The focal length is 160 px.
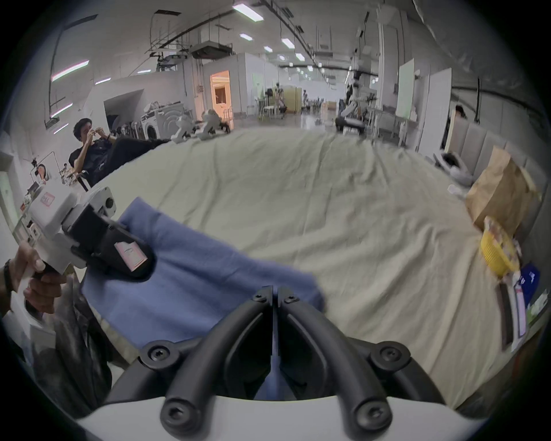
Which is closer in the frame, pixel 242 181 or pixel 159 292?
pixel 159 292

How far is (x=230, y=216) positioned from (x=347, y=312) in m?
0.22

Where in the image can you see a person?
(95, 149)

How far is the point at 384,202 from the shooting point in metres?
0.30

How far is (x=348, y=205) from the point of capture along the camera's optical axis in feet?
0.95

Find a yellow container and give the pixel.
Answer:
[498,253]

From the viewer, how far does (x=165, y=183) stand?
370 mm

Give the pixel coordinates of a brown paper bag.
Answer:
(500, 190)

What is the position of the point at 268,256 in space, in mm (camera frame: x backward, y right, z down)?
(-209, -9, 47)

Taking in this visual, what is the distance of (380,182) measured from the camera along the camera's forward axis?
14.44 inches

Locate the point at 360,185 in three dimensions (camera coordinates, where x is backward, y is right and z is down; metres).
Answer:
(-0.351, 0.203, -0.085)

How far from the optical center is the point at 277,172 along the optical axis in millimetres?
391

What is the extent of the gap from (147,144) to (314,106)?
6451 mm

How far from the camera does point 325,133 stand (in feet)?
2.53

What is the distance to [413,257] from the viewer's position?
195 mm

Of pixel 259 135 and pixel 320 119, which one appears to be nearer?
pixel 259 135

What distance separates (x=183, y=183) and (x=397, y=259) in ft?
1.55

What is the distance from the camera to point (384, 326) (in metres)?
0.13

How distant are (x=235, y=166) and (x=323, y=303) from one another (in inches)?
15.52

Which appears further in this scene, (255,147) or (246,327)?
(255,147)
